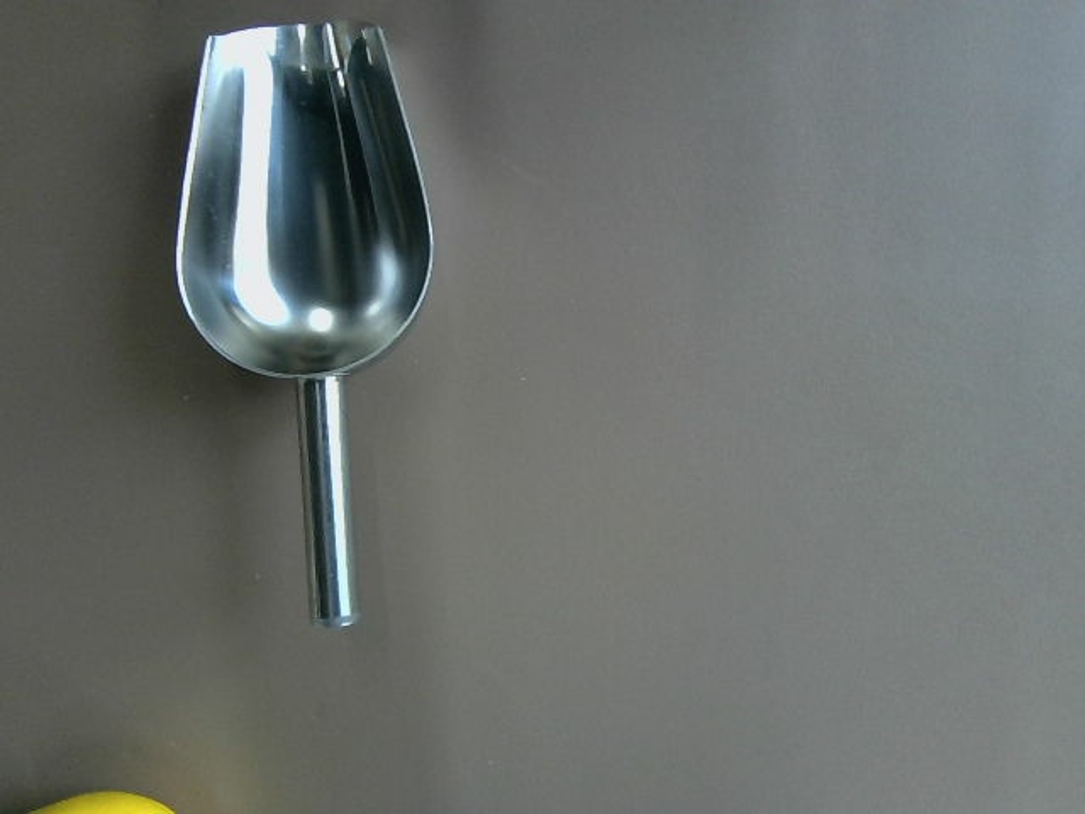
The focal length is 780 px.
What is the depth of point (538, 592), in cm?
35.0
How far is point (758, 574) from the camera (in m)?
0.348
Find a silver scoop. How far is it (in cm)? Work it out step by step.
Position in the image: (302, 238)
Edge pixels: (186, 309), (402, 330)
Size in the image = √((402 − 186)² + (330 − 309)²) = 217 px
True size ≈ 7.9 cm
Depth = focal length × true size / size in the image = 780 × 7.9 / 217 = 28.4 cm
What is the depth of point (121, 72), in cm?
32.3
